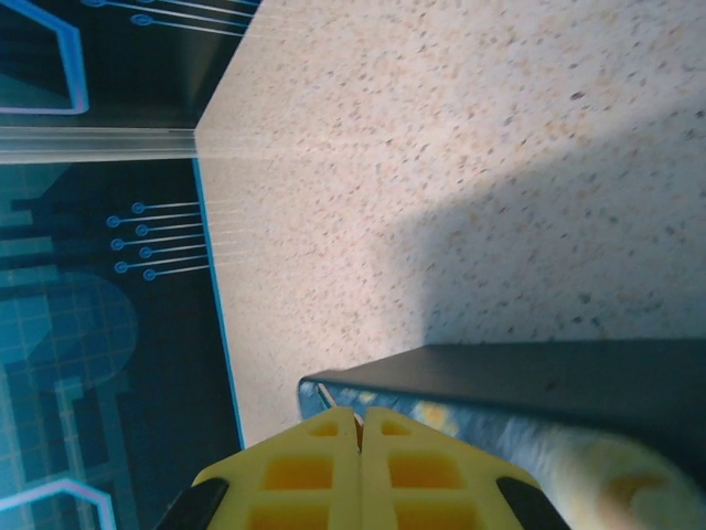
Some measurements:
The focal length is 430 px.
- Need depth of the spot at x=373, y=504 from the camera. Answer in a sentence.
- The camera is separated from the spot at x=373, y=504 by 5.7 centimeters.
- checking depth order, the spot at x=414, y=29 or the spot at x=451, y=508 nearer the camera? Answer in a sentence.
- Between the spot at x=414, y=29 and the spot at x=451, y=508, the lens is nearest to the spot at x=451, y=508.
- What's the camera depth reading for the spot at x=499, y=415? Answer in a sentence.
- In camera coordinates, the spot at x=499, y=415 has a depth of 9.4 centimeters.
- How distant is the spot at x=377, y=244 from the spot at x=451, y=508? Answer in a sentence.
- The spot at x=377, y=244 lies at a distance from the spot at x=451, y=508 of about 21.2 centimeters.
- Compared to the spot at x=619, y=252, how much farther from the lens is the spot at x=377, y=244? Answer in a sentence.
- How much farther the spot at x=377, y=244 is than the spot at x=619, y=252 from the camera: 12.4 centimeters.
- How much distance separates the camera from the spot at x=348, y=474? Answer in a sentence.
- Measured from the camera, the spot at x=348, y=474 is 6.4 centimeters away.
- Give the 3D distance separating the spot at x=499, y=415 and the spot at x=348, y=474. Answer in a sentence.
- In the real scene, the spot at x=499, y=415 and the spot at x=348, y=474 are separated by 4.4 centimeters, point to point.
